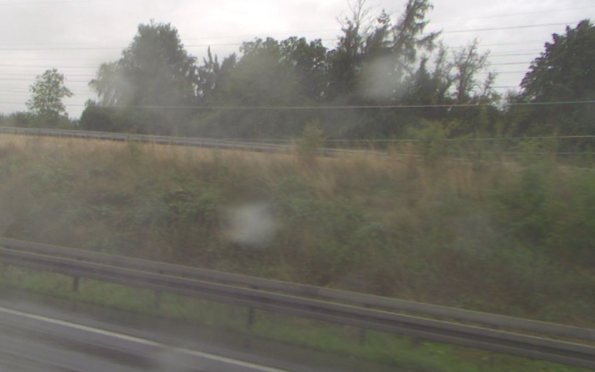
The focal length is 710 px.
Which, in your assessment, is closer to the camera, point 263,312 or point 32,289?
point 32,289

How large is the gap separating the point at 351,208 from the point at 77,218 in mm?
7386

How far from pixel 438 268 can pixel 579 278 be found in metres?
2.57

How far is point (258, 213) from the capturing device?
1834 cm

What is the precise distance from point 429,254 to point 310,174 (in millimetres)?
5593

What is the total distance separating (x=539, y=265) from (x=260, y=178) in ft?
26.1

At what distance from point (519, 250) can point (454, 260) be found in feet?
4.13

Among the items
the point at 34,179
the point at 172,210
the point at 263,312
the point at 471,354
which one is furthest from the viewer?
the point at 34,179

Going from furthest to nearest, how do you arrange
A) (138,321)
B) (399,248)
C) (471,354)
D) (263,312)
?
(399,248)
(263,312)
(138,321)
(471,354)

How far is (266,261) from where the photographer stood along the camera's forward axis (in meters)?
16.8

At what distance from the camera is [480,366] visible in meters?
11.3

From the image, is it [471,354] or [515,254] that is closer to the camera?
[471,354]

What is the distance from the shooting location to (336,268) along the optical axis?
15.7 meters

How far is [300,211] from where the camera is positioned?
57.2 feet

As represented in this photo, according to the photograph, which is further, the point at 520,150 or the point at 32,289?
the point at 520,150

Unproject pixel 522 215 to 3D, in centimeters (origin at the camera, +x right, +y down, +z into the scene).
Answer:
(486, 67, 1721)

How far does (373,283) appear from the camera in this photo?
1514 cm

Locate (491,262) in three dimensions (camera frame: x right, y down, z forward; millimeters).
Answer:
(3894, 1543, 15828)

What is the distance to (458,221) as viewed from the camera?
17.0 m

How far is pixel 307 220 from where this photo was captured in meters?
17.9

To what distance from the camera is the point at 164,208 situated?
58.8 feet

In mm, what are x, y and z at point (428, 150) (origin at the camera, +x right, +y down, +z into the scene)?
(3429, -886, 20614)

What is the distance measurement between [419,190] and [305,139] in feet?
12.9
